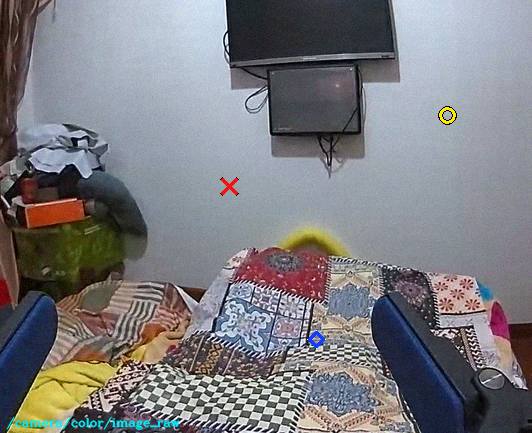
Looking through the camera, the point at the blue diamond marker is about 31.5 inches away.
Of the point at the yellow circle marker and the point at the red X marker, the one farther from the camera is the point at the red X marker.
